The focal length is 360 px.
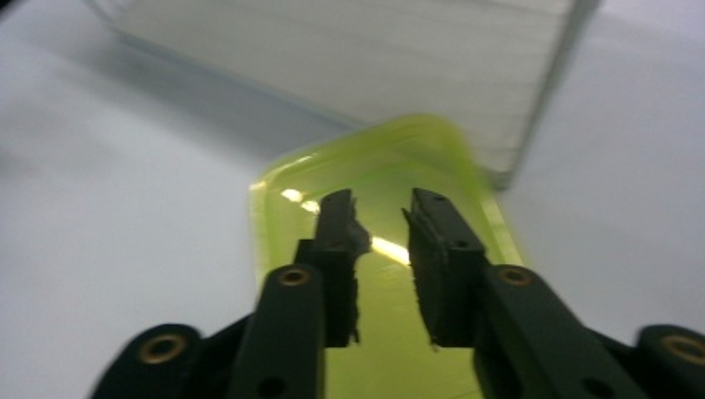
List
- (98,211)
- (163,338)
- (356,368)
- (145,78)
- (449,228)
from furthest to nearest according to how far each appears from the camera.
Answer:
1. (145,78)
2. (98,211)
3. (356,368)
4. (449,228)
5. (163,338)

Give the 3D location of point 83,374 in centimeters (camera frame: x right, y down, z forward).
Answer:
(-16.1, 10.5, 21.5)

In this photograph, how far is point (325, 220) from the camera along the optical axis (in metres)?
0.095

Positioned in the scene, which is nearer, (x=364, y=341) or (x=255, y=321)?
(x=255, y=321)

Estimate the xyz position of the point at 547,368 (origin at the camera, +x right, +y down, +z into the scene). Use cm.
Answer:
(2.7, 2.3, 4.9)

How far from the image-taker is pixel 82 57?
0.357 metres

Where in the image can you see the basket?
[350,50]

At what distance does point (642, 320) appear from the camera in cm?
16.8

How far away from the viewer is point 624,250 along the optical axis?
182mm

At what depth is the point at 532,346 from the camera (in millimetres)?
53

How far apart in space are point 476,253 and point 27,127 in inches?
16.48

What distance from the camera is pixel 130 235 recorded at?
253 mm

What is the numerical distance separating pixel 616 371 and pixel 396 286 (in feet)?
0.481

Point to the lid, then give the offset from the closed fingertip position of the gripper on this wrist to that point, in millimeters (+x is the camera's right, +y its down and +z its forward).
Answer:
[391, 158], offset (12, -30, 77)

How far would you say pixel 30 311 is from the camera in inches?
9.54

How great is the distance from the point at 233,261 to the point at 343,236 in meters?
0.161

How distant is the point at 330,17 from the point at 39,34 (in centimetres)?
34.3

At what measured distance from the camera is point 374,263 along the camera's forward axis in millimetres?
201

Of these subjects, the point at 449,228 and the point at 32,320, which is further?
the point at 32,320
